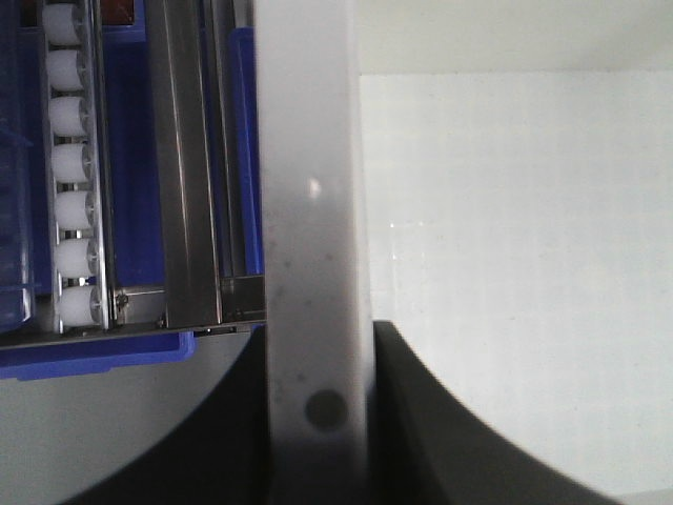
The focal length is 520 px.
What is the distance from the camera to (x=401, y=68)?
0.308 m

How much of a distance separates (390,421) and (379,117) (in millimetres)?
251

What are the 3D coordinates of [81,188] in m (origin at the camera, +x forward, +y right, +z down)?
(0.388, -0.179, -0.029)

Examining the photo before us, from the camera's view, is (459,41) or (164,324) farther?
(164,324)

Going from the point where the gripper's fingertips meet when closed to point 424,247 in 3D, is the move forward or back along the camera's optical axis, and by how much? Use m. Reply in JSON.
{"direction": "forward", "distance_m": 0.192}

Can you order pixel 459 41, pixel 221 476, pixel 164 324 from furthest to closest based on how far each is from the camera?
1. pixel 164 324
2. pixel 459 41
3. pixel 221 476

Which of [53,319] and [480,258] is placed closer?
[480,258]

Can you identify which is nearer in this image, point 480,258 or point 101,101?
point 480,258

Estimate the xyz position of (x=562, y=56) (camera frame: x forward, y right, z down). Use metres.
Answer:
(0.303, 0.137, -0.099)

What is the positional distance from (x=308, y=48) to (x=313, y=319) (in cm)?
4.3

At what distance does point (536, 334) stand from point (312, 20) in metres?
0.275

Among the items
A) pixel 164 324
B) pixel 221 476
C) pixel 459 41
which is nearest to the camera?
pixel 221 476

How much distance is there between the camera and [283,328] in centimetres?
8.0

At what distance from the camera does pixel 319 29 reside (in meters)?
0.084

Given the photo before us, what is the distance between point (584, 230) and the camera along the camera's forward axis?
315 mm

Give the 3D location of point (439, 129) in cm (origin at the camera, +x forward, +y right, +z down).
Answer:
(31.4, 6.9, -5.9)

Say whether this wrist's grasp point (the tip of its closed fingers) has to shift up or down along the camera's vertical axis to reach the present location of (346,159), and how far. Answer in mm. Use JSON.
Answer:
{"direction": "up", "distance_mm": 41}

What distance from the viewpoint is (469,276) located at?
0.310 metres

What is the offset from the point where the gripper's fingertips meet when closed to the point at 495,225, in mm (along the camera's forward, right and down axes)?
(188, 101, -32)

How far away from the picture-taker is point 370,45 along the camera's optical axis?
283 millimetres

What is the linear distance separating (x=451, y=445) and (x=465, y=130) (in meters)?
0.266

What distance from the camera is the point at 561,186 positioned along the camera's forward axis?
313 mm

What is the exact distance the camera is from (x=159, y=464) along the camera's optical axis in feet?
0.217

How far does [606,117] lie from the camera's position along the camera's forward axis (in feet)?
1.079

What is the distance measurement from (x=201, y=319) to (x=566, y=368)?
23.8 centimetres

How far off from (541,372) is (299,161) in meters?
0.280

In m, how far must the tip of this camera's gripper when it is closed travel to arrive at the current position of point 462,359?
0.210
